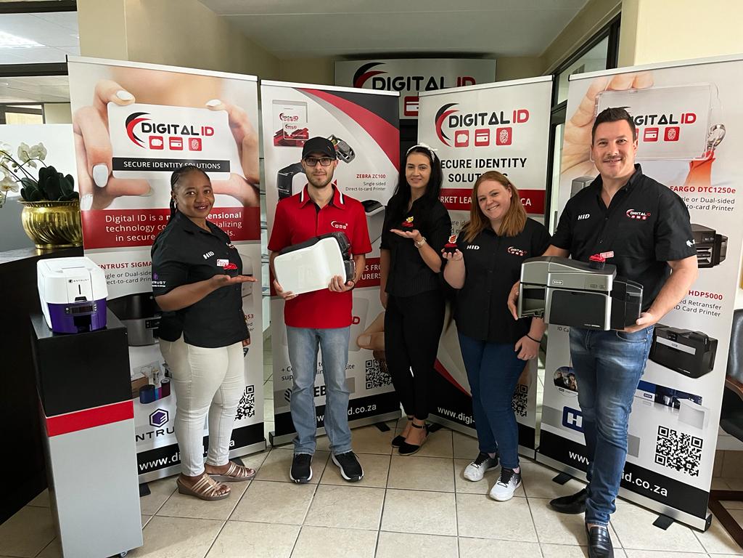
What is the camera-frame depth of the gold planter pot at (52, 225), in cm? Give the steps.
Edge pixels: (22, 225), (81, 225)
Physical size across the view ~ 30.6 cm
Size in the image = 81 - 22 = 59 px
Focal length ~ 520 px
Distance = focal length * physical size / size in the image = 520 * 30.6 / 59 = 269.7 cm
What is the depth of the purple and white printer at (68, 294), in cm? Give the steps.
Edge pixels: (72, 257), (72, 333)
Physical size across the view ~ 27.8 cm
Size in the image = 333 - 257 = 76 px
Distance = focal length * physical size / size in the image = 520 * 27.8 / 76 = 190.2 cm
